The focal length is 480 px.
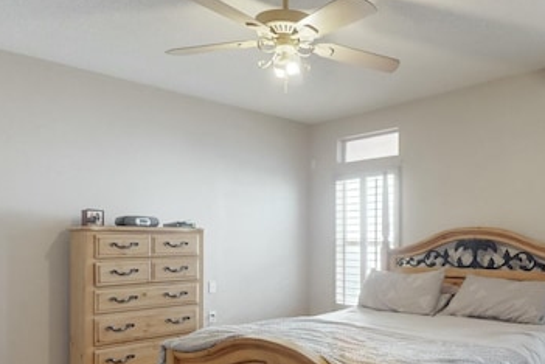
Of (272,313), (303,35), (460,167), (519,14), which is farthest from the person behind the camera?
(272,313)

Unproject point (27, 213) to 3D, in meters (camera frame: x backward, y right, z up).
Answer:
(-3.74, -1.87, -0.26)

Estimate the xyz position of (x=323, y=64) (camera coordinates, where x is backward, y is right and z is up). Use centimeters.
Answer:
(-396, 41, 91)

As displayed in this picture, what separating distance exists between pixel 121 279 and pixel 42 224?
29.9 inches

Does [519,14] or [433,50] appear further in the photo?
[433,50]

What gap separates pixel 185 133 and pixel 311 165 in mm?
1696

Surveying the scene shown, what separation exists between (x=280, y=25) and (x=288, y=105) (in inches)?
102

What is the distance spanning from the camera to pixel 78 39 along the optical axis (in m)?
3.55

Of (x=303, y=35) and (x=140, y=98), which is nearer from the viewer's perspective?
(x=303, y=35)

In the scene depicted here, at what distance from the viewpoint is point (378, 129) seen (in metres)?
5.17

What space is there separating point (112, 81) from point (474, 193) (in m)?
3.33

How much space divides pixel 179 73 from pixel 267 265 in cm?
223

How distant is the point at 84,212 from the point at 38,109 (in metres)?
0.85

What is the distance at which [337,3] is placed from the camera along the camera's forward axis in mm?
2235

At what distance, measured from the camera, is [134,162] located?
436 cm

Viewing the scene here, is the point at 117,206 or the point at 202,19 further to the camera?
the point at 117,206

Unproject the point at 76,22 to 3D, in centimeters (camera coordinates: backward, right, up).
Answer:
(-329, -125, 100)

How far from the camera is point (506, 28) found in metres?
3.26

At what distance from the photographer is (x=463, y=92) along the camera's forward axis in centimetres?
450

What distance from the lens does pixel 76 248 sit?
12.2ft

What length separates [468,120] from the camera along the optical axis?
444cm

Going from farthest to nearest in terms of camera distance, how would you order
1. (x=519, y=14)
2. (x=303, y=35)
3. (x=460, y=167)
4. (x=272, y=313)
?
1. (x=272, y=313)
2. (x=460, y=167)
3. (x=519, y=14)
4. (x=303, y=35)

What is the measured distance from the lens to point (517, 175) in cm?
406
